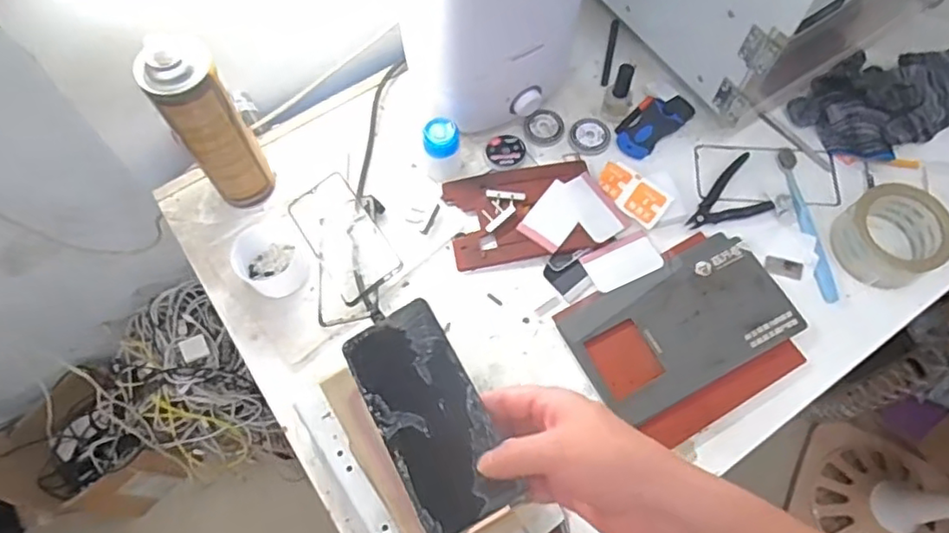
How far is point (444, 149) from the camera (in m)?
0.670
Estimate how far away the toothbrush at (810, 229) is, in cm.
69.1
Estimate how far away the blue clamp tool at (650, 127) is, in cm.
74.0
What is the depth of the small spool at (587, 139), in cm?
73.5
